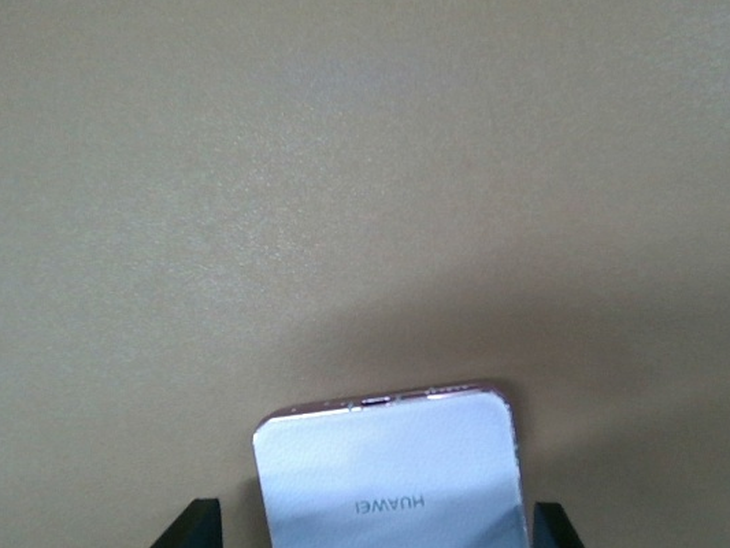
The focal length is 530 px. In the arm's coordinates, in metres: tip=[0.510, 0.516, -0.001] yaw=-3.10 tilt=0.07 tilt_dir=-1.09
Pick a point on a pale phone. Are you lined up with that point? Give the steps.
Pale phone: pixel (393, 521)
Going straight down, the gripper lands at: (382, 515)
Gap right in the image ≈ 0.004 m
Gap up in the image ≈ 0.004 m
Image right, in the arm's axes = (cos(yaw), sin(yaw)) = (cos(-3.10), sin(-3.10)) = (-0.999, -0.042)
Image up, in the arm's axes = (-sin(yaw), cos(yaw)) = (0.042, -0.999)
Move = gap right × image right + gap up × image up = 0.004 × (-0.999, -0.042) + 0.004 × (0.042, -0.999) = (-0.004, -0.004) m
Target = tip + move = (0.510, 0.516) + (-0.004, -0.004) = (0.506, 0.512) m
Distance to move = √((-0.004)² + (-0.004)²) = 0.006 m
Lined up (within 0.02 m)? 0.006 < 0.02, so yes
